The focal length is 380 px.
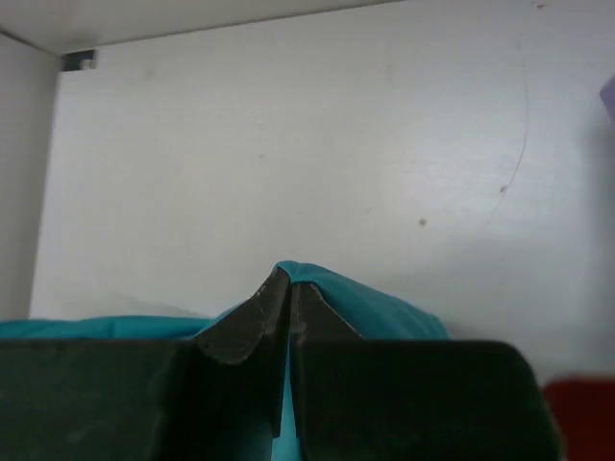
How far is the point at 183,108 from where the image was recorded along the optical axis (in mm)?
536

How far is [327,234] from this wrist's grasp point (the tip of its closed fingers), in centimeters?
26.4

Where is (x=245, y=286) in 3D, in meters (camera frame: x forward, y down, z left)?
(0.464, 0.062, 0.077)

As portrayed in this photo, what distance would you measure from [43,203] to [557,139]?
83.0 cm

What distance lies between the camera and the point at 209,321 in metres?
0.489

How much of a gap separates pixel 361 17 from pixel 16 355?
1.479ft

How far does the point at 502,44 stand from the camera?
33.3 centimetres

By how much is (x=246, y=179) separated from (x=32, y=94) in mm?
515

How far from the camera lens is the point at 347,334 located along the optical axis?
0.269 feet

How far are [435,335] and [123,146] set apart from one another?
546 mm

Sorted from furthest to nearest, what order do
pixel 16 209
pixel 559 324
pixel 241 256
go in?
pixel 16 209, pixel 241 256, pixel 559 324

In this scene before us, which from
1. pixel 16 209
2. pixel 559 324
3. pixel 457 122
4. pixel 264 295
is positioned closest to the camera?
pixel 264 295

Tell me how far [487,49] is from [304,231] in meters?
0.251

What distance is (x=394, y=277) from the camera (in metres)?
0.372

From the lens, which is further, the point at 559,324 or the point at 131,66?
the point at 131,66

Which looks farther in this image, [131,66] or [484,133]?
[131,66]

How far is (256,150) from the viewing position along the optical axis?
46.6 cm

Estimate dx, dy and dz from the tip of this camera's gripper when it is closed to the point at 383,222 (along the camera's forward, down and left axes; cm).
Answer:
(23.0, -3.1, -8.3)

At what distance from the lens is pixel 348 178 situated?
402 millimetres

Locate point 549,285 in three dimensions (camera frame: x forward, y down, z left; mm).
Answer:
(306, 41, -199)

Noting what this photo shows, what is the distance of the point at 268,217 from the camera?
0.452 meters

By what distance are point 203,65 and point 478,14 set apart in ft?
1.152

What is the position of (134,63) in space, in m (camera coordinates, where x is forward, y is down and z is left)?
(0.599, -0.277, 0.279)

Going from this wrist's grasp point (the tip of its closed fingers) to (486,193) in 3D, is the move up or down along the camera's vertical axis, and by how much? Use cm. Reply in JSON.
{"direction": "up", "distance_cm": 5.5}

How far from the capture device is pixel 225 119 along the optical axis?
494 mm

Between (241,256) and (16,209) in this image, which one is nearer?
(241,256)

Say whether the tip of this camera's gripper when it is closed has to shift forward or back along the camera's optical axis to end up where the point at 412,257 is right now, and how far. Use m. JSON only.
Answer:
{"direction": "forward", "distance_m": 0.214}
